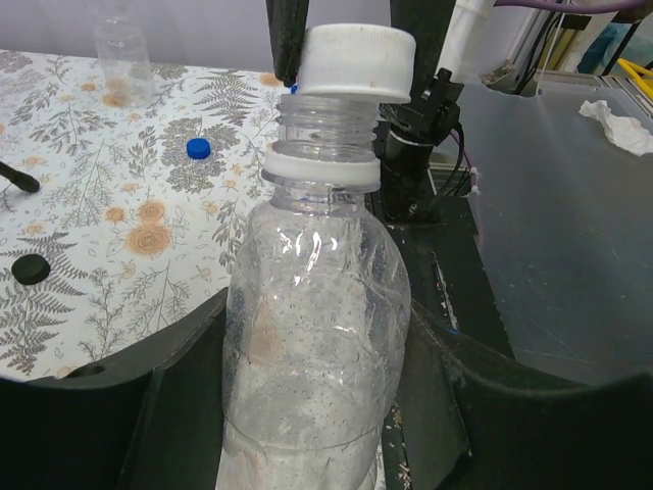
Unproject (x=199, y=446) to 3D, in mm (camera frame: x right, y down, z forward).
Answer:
(-29, 48, 97)

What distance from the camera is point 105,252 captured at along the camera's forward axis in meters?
0.41

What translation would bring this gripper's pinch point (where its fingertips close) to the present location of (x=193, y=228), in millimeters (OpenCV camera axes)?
(-139, -41, 298)

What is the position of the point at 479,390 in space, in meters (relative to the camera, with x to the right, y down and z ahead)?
(0.026, 0.023, 0.064)

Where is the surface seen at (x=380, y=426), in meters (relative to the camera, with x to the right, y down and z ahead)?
(0.018, 0.051, 0.115)

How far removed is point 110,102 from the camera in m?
0.58

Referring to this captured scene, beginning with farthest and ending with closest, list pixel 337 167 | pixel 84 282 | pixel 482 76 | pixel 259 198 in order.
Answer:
1. pixel 482 76
2. pixel 259 198
3. pixel 84 282
4. pixel 337 167

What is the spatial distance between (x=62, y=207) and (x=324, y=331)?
0.46 meters

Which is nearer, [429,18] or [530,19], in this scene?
[429,18]

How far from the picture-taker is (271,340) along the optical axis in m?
0.10

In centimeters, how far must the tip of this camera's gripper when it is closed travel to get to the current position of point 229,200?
35.4

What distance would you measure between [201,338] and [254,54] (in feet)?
2.32

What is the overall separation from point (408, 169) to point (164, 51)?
482 millimetres

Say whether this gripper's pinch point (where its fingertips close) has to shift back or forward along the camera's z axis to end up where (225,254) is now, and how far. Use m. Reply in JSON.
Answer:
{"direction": "forward", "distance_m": 0.280}

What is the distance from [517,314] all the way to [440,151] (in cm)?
26.5

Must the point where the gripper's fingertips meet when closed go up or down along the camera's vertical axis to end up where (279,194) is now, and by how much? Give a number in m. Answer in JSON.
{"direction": "up", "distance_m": 0.032}

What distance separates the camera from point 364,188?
99 mm

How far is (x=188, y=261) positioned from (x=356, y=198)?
35.2cm

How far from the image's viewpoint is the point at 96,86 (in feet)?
1.95

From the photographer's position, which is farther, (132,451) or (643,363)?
(643,363)

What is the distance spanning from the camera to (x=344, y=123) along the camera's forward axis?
0.09 metres

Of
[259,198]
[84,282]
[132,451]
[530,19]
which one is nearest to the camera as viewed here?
[132,451]

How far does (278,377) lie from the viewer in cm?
10.0

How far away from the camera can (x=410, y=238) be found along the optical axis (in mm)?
474

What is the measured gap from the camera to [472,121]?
64.6cm

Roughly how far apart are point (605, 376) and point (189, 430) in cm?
44.1

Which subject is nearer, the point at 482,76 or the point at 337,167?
the point at 337,167
